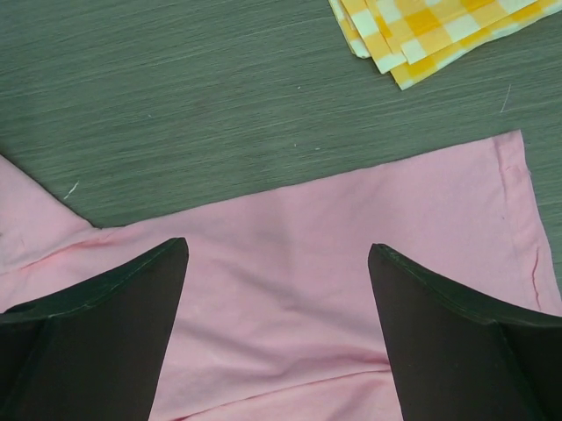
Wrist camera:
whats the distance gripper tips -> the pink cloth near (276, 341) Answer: Distance is 19.5 centimeters.
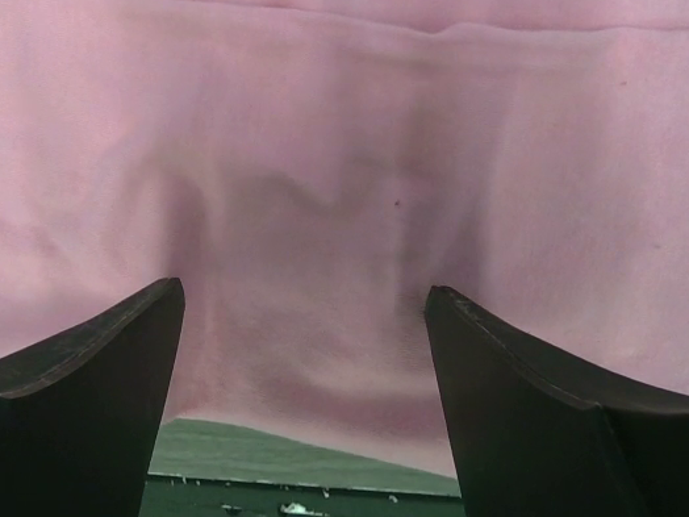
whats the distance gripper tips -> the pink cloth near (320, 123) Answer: Distance is 5.2 centimeters.
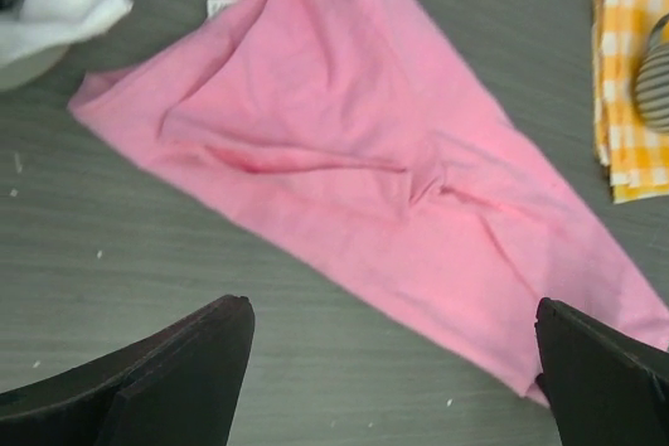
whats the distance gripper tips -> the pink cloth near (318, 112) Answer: Distance is 26.2 centimeters.
